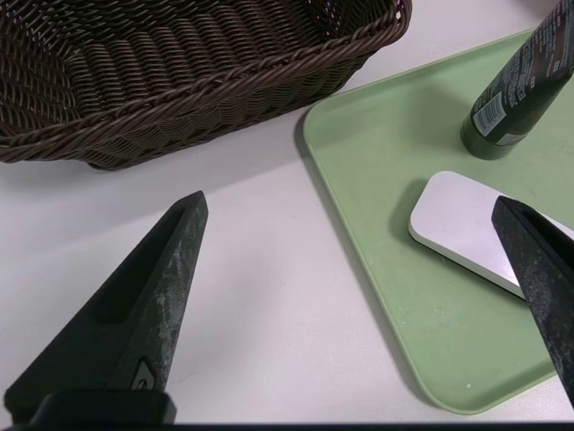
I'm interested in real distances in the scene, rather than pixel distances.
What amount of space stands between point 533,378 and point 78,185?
38.0 centimetres

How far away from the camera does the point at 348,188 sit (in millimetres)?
315

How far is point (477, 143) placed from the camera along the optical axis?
30.4 centimetres

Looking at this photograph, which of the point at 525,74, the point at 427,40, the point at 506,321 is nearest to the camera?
the point at 525,74

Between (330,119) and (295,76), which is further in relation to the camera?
(330,119)

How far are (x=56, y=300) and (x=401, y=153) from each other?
29.6 cm

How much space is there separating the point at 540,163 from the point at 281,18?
0.270 meters

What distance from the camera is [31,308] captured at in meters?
0.301

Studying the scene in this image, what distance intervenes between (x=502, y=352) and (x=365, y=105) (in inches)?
9.00

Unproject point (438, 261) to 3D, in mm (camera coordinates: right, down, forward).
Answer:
(117, 35, 289)

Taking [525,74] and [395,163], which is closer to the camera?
[525,74]

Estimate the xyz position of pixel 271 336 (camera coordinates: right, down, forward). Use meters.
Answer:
(-0.010, 0.087, 0.281)

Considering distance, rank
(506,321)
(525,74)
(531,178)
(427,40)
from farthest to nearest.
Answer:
(427,40) → (531,178) → (506,321) → (525,74)

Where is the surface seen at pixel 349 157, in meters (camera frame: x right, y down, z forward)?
(0.054, -0.049, 0.325)

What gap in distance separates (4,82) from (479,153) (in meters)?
0.357

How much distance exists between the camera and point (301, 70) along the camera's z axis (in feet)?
0.806

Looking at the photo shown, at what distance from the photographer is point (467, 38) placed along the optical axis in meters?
0.366

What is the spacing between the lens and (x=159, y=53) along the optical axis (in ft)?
1.198

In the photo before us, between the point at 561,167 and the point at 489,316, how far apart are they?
5.86 inches

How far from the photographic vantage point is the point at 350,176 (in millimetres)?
319

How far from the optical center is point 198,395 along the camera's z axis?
0.886 ft

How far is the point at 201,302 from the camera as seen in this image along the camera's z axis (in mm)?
293
